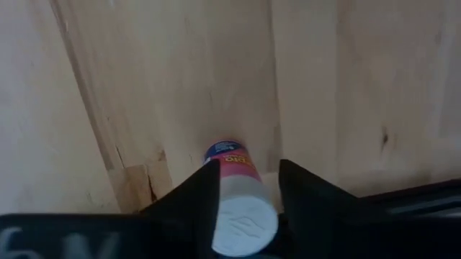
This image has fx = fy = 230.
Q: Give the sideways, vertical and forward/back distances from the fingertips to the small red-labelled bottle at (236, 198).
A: left by 0.8 cm, down by 1.2 cm, back by 0.4 cm
